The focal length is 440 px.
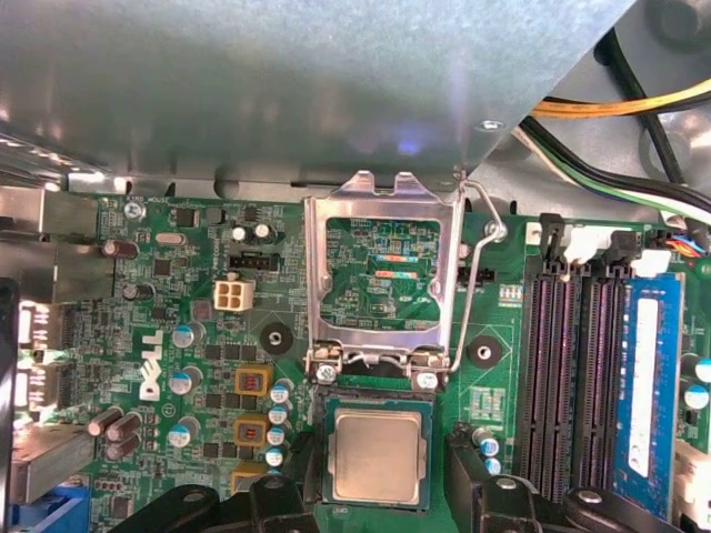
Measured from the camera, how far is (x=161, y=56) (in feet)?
0.23

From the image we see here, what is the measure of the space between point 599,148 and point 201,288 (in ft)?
0.51

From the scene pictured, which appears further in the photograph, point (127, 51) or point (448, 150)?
point (448, 150)

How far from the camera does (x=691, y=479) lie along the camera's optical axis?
0.441 ft

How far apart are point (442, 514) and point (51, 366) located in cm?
15.2

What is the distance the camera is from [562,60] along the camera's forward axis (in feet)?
0.20

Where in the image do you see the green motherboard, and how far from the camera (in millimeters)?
[168,288], 162 millimeters

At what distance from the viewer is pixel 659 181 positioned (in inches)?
5.98

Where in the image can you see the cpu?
(377, 455)

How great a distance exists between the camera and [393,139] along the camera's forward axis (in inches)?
4.14

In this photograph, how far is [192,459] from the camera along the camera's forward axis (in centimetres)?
16.2

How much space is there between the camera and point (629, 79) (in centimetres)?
16.0

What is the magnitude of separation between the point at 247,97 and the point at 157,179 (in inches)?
4.08

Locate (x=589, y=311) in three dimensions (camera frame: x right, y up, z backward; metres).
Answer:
(0.080, -0.013, -0.149)

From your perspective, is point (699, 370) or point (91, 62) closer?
point (91, 62)

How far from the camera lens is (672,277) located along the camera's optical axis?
0.12 m

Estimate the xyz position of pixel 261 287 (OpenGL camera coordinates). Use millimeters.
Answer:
(-34, -5, -161)

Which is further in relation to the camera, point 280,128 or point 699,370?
point 699,370

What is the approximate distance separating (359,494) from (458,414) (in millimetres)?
45
